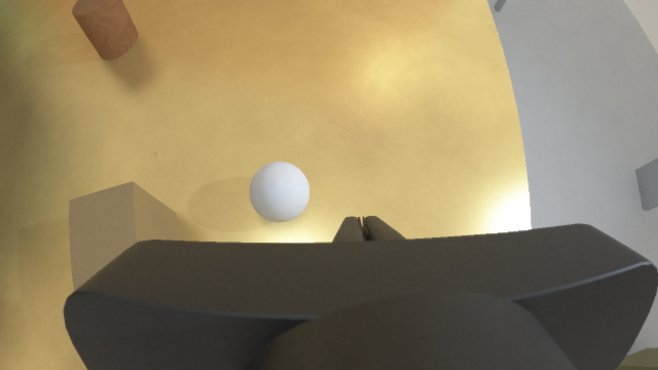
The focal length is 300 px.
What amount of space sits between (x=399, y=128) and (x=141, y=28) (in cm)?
30.2

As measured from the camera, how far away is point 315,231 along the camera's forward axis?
0.210 meters

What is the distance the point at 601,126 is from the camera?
4.505ft

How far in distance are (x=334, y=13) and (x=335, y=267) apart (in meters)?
0.309

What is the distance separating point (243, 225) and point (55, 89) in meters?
0.285

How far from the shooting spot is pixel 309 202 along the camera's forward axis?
21.7 cm

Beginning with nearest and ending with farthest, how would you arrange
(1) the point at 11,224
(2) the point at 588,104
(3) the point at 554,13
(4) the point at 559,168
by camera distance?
(1) the point at 11,224, (4) the point at 559,168, (2) the point at 588,104, (3) the point at 554,13

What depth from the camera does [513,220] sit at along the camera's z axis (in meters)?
0.227

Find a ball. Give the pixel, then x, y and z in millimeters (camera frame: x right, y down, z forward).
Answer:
(279, 191), at (-29, 4, 177)

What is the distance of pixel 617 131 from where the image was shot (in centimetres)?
139.3

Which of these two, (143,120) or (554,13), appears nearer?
(143,120)

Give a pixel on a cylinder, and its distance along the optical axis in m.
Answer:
[106,26], 0.209 m

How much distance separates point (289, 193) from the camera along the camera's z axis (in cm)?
17.9

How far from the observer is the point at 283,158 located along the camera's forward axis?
0.743ft

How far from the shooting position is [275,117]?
23.8cm

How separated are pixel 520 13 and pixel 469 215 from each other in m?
2.294

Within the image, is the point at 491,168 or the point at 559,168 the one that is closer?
the point at 491,168

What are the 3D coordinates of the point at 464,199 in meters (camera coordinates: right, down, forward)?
(0.110, 0.012, 0.229)

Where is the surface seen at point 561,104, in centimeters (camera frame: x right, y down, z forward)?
(136.7, -47.4, 137.0)
